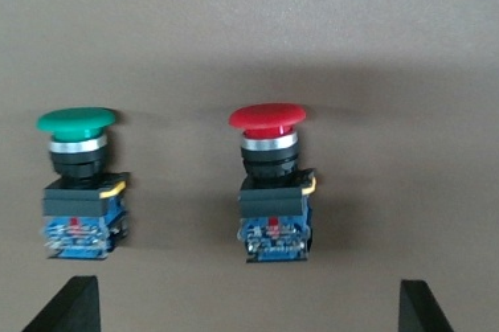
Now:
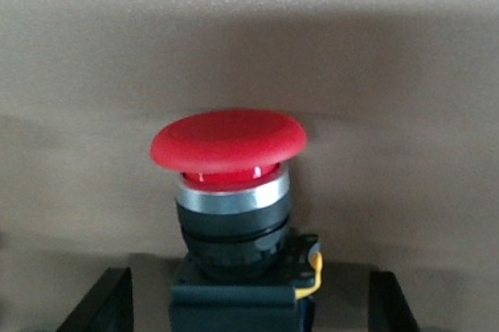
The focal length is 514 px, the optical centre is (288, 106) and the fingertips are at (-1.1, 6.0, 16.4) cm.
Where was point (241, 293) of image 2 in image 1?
[275, 192]
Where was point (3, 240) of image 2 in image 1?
[136, 183]
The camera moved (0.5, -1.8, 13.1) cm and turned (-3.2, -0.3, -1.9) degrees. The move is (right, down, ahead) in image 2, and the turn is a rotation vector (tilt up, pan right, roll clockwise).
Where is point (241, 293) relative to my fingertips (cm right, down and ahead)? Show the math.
Same point in image 1: (275, 192)
Lens distortion: small
With the camera's turn undone = (275, 192) rotated by (3.2, 0.3, 1.9) degrees = (275, 162)
Disparity in y = 162 - 293 = -131 px
Pixels from centre = 162 - 106 = 56 px
Depth = (focal length * move down - pixels from centre * move ahead) / disparity = (514 * (-1.8) - 56 * 13.1) / (-131) = (-925.2 - 733.6) / (-131) = -1658.8 / (-131) = 12.7 cm
Right of the camera = (x - centre x) * depth / focal length = (241 - 288) * 12.7 / 514 = -1.2 cm
Down from the camera = (y - centre y) * depth / focal length = (293 - 106) * 12.7 / 514 = 4.6 cm
Offset = (right, down, depth) - fingertips = (-1.2, 4.6, 12.7) - (-1.1, 6.0, 16.4) = (-0.1, -1.4, -3.7) cm
Between the fingers? maybe
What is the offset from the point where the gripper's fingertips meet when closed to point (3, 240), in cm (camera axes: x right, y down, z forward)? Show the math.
Same point in image 1: (136, 183)
Lens distortion: small
With the camera's turn undone = (136, 183) rotated by (3.2, 0.3, 1.9) degrees = (138, 149)
Disparity in x = 138 - 3 = 135 px
Pixels from centre = 138 - 288 = -150 px
Depth = (focal length * move right - pixels from centre * move ahead) / disparity = (514 * 0.5 - (-150) * 13.1) / 135 = (257 - (-1965)) / 135 = 2222 / 135 = 16.5 cm
Right of the camera = (x - centre x) * depth / focal length = (3 - 288) * 16.5 / 514 = -9.1 cm
Down from the camera = (y - centre y) * depth / focal length = (240 - 106) * 16.5 / 514 = 4.3 cm
Offset = (right, down, depth) - fingertips = (-9.1, 4.3, 16.5) - (-1.1, 6.0, 16.4) = (-8.0, -1.7, 0.1) cm
Between the fingers? no
